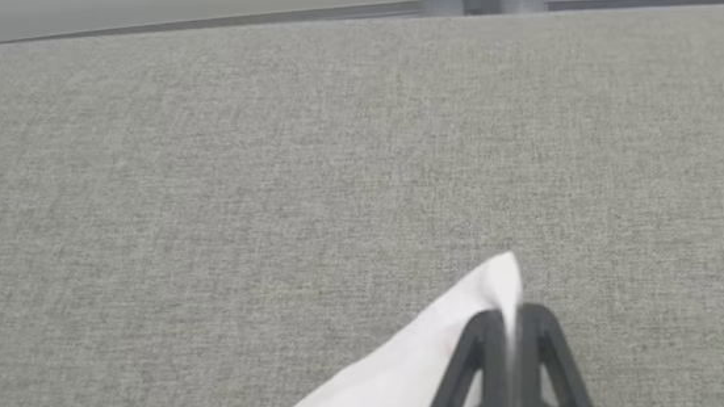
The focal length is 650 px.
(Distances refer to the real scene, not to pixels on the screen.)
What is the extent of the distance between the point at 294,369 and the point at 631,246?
9.6cm

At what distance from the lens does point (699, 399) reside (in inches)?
5.55

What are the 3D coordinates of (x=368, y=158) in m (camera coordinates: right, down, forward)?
(0.003, -0.014, 0.207)

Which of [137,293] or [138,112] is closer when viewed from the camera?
[137,293]

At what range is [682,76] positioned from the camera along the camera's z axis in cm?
19.7

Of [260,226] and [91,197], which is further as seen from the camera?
[91,197]

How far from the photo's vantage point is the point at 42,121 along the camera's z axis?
0.253m

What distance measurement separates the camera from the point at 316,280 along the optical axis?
18.6 cm

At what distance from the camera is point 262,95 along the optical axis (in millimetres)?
236

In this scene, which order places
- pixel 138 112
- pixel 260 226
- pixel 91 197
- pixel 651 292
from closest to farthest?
pixel 651 292 < pixel 260 226 < pixel 91 197 < pixel 138 112

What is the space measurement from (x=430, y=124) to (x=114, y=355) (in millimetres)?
112

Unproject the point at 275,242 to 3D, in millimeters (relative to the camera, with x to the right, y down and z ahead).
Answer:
(-24, 12, 197)

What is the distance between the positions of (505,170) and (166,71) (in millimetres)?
132

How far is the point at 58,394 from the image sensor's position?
187 mm

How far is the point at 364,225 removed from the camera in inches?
7.60

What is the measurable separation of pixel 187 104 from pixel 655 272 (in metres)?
0.165

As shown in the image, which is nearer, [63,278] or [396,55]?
[63,278]

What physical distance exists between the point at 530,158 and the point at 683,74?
60mm

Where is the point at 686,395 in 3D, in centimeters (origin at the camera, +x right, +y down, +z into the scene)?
(7.8, 4.7, 14.2)

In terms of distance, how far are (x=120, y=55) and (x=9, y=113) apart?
0.139ft

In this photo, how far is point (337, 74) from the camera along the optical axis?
235 mm

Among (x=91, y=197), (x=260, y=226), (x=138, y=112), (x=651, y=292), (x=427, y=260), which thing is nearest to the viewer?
(x=651, y=292)

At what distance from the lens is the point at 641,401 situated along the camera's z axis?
5.69 inches
